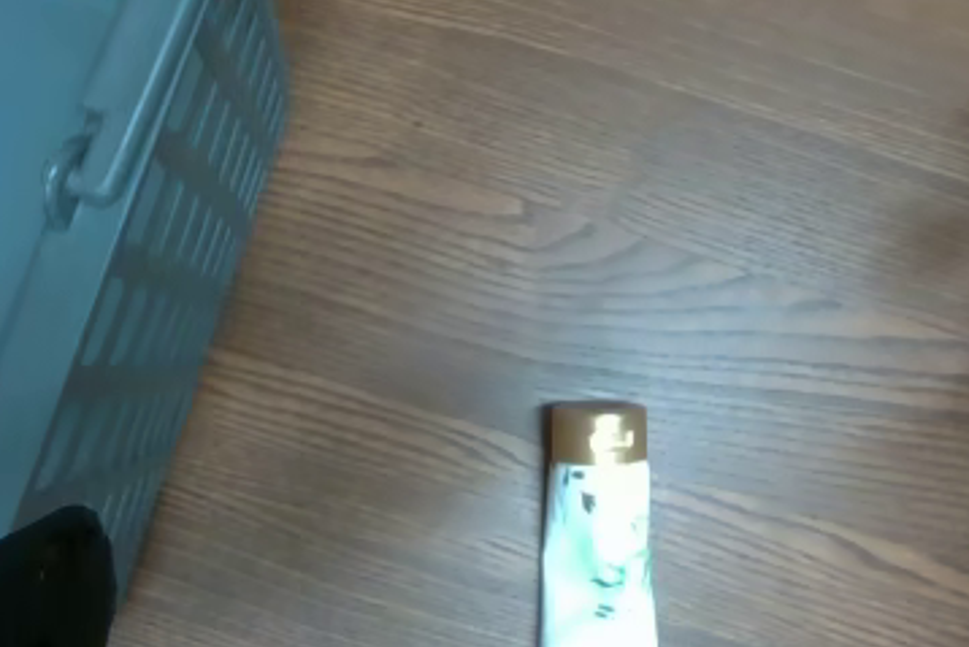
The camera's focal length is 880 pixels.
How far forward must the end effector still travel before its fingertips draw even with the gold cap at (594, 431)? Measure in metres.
0.276

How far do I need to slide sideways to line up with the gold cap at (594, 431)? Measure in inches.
right by 0.6

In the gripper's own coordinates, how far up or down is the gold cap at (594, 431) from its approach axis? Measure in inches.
down by 7.8

